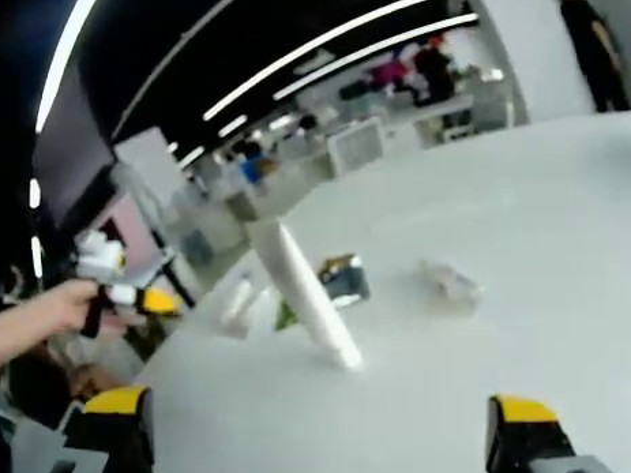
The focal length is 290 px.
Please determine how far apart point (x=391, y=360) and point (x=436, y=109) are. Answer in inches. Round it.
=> Somewhere around 102 inches.
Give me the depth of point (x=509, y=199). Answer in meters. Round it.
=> Looks like 0.44 meters.
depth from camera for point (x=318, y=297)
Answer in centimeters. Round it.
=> Depth: 27 centimeters.
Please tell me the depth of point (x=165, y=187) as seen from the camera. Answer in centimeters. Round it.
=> Point (x=165, y=187) sits about 414 centimeters away.
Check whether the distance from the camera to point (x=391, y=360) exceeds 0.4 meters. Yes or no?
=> No.
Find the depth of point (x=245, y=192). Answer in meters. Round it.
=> 3.17 meters.
